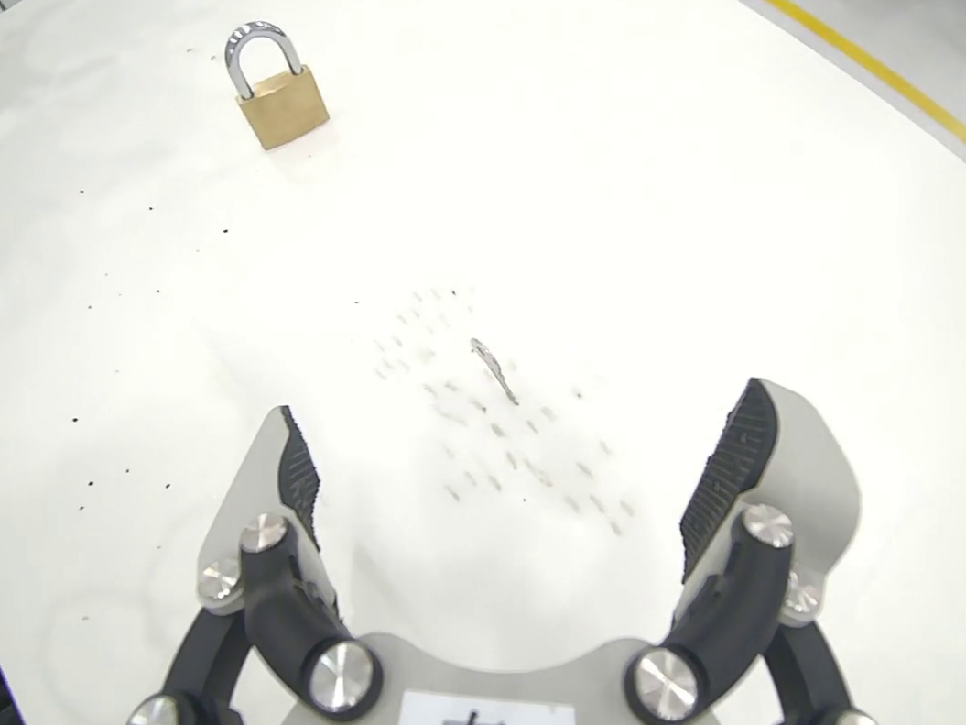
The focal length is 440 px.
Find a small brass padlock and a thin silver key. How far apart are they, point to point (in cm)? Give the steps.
Small brass padlock: pixel (279, 101), depth ≈ 23.8 cm
Thin silver key: pixel (494, 371), depth ≈ 20.7 cm
Difference across the image ≈ 19.8 cm
Depth difference = 23.8 - 20.7 = 3.1 cm
Total distance = √(difference across the image² + depth difference²) = √(19.8² + 3.1²) = 20.0 cm
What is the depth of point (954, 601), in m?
0.175
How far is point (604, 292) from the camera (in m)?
0.223
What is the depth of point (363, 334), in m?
0.213
